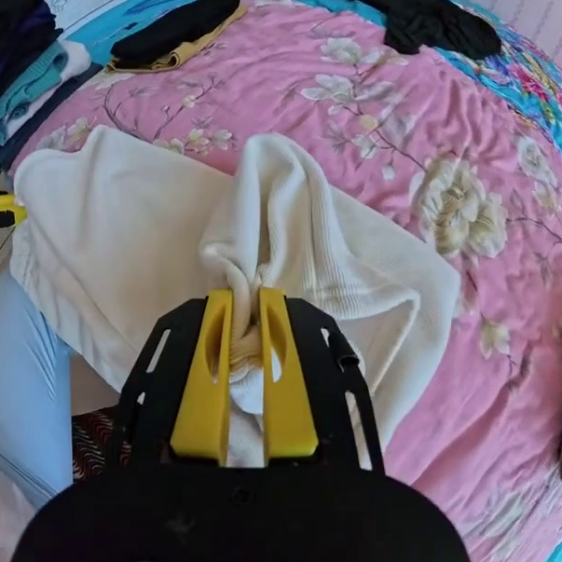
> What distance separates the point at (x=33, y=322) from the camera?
0.260 metres
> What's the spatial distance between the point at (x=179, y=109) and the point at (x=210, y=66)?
0.122 metres
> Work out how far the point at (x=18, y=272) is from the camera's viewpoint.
0.249 metres
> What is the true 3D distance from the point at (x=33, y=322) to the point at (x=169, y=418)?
0.377 metres
